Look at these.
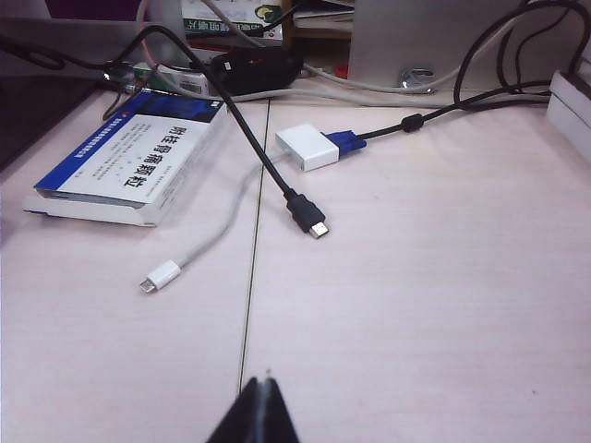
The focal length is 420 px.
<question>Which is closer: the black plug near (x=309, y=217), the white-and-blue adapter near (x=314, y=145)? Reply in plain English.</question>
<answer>Of the black plug near (x=309, y=217) and the white-and-blue adapter near (x=314, y=145), the camera is closer to the black plug.</answer>
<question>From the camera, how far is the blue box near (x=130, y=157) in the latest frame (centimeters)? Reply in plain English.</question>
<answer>From the lens, the blue box near (x=130, y=157) in the latest frame is about 36.1 cm away.</answer>
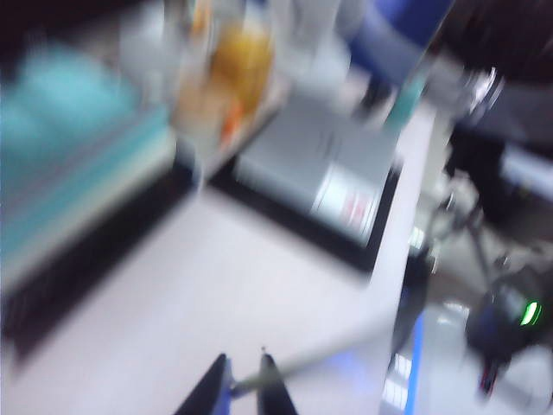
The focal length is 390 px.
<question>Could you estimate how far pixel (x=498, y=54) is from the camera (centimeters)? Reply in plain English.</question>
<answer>Measured from the camera, pixel (x=498, y=54) is 240.6 cm away.</answer>
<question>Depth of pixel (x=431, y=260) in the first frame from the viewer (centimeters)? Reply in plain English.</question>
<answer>Measured from the camera, pixel (x=431, y=260) in the first frame is 30.8 cm away.</answer>
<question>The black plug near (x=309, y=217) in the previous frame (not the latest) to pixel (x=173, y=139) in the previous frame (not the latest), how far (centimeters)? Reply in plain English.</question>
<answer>The segment joining the black plug near (x=309, y=217) in the previous frame (not the latest) and pixel (x=173, y=139) in the previous frame (not the latest) has a length of 15.7 cm.</answer>
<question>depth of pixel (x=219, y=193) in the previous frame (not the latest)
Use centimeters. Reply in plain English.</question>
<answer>From the lens, pixel (x=219, y=193) in the previous frame (not the latest) is about 36.2 cm away.</answer>
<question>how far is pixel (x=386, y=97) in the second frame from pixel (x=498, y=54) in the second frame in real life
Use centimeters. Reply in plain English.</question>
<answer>Pixel (x=498, y=54) in the second frame and pixel (x=386, y=97) in the second frame are 195.7 cm apart.</answer>
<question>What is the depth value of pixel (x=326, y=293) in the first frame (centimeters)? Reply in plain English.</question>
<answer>The distance between the lens and pixel (x=326, y=293) in the first frame is 28.0 cm.</answer>
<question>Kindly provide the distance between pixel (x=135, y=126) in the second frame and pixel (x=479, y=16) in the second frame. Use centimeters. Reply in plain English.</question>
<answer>In the real scene, pixel (x=135, y=126) in the second frame and pixel (x=479, y=16) in the second frame are separated by 283.5 cm, point to point.</answer>
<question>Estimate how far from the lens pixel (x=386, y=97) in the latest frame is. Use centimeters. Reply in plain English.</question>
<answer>Pixel (x=386, y=97) in the latest frame appears at a camera distance of 91.7 cm.</answer>
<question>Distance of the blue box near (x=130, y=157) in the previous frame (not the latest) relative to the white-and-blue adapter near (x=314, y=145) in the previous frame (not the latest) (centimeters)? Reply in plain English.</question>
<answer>In the real scene, the white-and-blue adapter near (x=314, y=145) in the previous frame (not the latest) and the blue box near (x=130, y=157) in the previous frame (not the latest) are separated by 16.4 cm, point to point.</answer>
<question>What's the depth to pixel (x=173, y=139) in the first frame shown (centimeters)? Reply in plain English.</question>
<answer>Relative to the camera, pixel (x=173, y=139) in the first frame shown sits at a depth of 38.6 cm.</answer>
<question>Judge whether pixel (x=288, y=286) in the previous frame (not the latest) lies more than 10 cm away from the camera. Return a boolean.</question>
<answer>True</answer>
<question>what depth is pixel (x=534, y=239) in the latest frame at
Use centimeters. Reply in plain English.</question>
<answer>Pixel (x=534, y=239) in the latest frame appears at a camera distance of 136.4 cm.</answer>
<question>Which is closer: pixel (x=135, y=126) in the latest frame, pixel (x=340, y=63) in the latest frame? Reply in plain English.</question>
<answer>Comparing how far pixel (x=135, y=126) in the latest frame and pixel (x=340, y=63) in the latest frame are from the camera, the nearer is pixel (x=135, y=126) in the latest frame.</answer>
